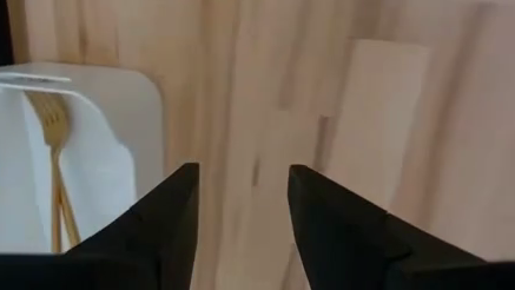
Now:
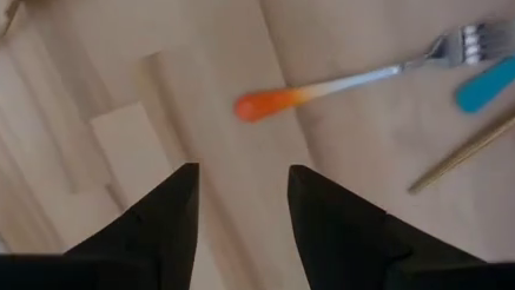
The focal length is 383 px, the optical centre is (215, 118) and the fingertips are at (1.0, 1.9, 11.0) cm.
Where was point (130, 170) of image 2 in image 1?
[360, 113]
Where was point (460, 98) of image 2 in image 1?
out of view
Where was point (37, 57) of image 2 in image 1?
out of view
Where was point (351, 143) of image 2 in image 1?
out of view
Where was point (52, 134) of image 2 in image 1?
[301, 33]
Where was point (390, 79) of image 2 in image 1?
out of view
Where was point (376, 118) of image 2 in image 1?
out of view
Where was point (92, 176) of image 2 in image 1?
[314, 99]
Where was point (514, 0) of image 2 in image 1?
out of view
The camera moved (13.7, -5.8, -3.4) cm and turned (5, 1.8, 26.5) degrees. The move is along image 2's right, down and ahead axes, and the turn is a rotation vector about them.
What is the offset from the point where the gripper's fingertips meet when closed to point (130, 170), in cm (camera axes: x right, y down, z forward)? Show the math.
Match in image 1: (360, 113)
Lens distortion: small
Corrected for the turn = (360, 113) rotated by (-5, -1.8, -26.5) degrees = (337, 85)
Shift in x = 337 - 130 = 207 px
Pixels from centre = 337 - 215 = 122 px
Depth = (focal length * move right - pixels from centre * move ahead) / shift = (383 * 13.7 - 122 * (-3.4)) / 207 = (5247.1 - (-414.8)) / 207 = 5661.9 / 207 = 27.4 cm
Right of the camera = (x - centre x) * depth / focal length = (130 - 215) * 27.4 / 383 = -6.1 cm
Down from the camera = (y - centre y) * depth / focal length = (170 - 118) * 27.4 / 383 = 3.7 cm
From the fingertips = (right, down, depth) - fingertips = (-6.1, 3.7, 27.4) - (1.0, 1.9, 11.0) = (-7.1, 1.8, 16.4) cm
Between the fingers? no
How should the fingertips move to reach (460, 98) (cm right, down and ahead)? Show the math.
Match in image 1: out of view, so can't triangulate
Depth: about 22.7 cm
Right of the camera: about 14.7 cm
Down from the camera: about -1.2 cm
From the fingertips = (right, down, depth) - fingertips = (14.7, -1.2, 22.7) - (1.0, 1.9, 11.0) = (13.7, -3.1, 11.7) cm
Between the fingers? no
